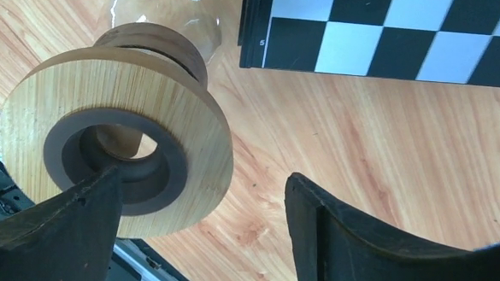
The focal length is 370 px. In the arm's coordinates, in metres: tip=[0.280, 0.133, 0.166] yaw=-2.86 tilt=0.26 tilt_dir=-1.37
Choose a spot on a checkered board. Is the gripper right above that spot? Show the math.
Checkered board: at (439, 6)
Spot straight below the gripper: (202, 163)
Error right in the image ≈ 0.144 m
Error up in the image ≈ 0.032 m
Image right, in the arm's axes = (cos(yaw), sin(yaw)) = (cos(-2.86), sin(-2.86)) = (-0.961, -0.278)
Image up, in the arm's axes = (-sin(yaw), cos(yaw)) = (0.278, -0.961)
Move = error right * image right + error up * image up = 0.144 * (-0.961, -0.278) + 0.032 * (0.278, -0.961) = (-0.129, -0.071) m
New position = tip + move = (0.280, 0.133) + (-0.129, -0.071) = (0.151, 0.062) m
Distance to move = sqrt((-0.129)^2 + (-0.071)^2) = 0.147 m
Lined up (within 0.02 m)? 0.147 >= 0.02, so no
